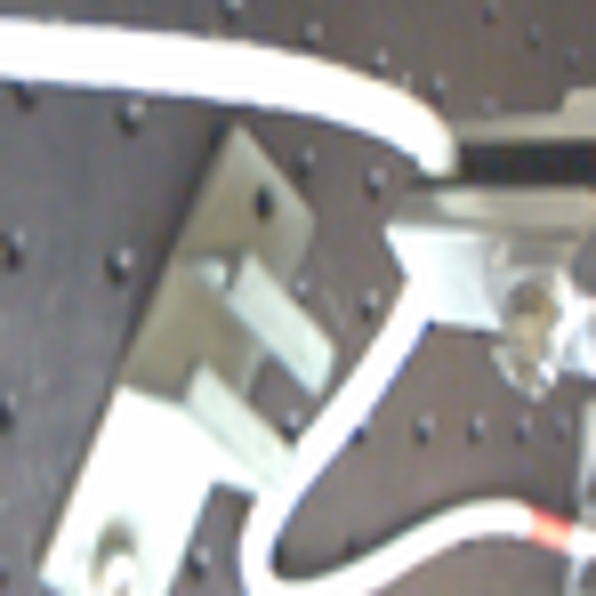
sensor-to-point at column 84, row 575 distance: 17.6 centimetres
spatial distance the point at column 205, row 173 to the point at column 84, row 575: 7.4 centimetres
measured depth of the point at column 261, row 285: 17.9 centimetres
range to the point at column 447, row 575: 25.2 centimetres
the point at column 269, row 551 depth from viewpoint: 21.0 centimetres
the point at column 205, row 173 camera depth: 19.8 centimetres
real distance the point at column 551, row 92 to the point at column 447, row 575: 13.0 centimetres
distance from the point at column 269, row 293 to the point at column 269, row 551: 5.6 centimetres
